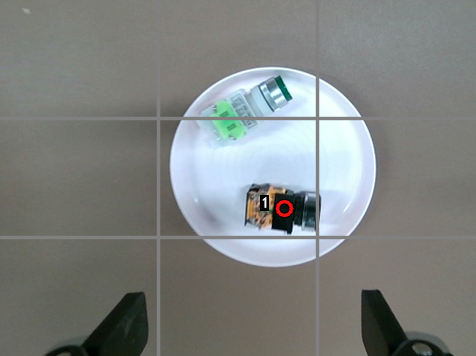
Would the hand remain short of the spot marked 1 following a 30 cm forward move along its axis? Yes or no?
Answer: No.
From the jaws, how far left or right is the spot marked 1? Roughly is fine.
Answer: Right by 2 cm.
